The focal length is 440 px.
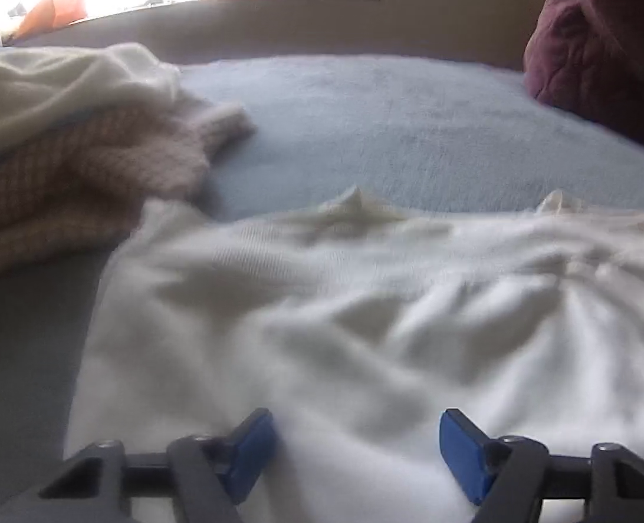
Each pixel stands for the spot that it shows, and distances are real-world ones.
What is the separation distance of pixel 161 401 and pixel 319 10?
5.163ft

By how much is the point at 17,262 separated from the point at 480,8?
1725mm

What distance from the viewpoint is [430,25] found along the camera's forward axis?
1.464 meters

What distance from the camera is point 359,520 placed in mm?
123

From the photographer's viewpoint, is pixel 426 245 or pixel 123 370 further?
pixel 426 245

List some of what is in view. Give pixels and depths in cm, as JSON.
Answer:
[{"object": "grey bed", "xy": [384, 106], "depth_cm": 53.8}]

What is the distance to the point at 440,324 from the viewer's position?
19.9 cm

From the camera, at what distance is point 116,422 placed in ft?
0.460

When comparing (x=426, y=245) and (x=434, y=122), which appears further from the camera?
(x=434, y=122)

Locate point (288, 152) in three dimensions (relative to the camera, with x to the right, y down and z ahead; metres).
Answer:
(-0.033, -0.102, 0.400)

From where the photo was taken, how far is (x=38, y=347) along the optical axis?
20.1cm

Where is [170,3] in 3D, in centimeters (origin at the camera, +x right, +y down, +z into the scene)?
(-54.4, -91.0, 126.3)

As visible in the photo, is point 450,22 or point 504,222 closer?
point 504,222

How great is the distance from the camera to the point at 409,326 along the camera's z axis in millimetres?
200

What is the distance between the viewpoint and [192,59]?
1370 millimetres

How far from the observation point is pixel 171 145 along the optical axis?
0.325 meters

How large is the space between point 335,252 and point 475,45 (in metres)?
1.614

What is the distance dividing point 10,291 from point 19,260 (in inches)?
1.11
